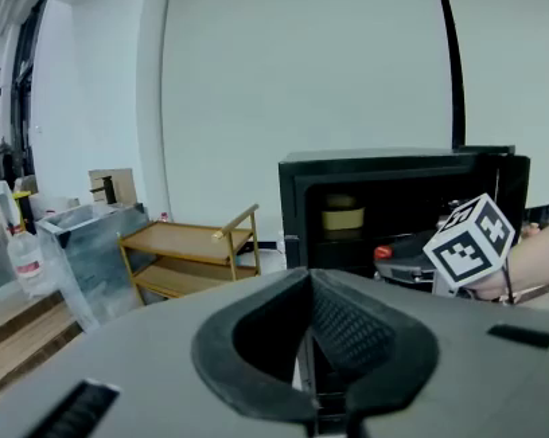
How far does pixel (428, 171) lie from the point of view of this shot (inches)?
9.9 in
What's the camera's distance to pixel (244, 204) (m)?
1.201 m
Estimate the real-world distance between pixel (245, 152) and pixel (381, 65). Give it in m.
0.870 m
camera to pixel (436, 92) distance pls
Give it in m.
0.700 m
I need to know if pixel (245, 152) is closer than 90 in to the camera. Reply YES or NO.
YES
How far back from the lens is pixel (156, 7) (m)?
0.821 m
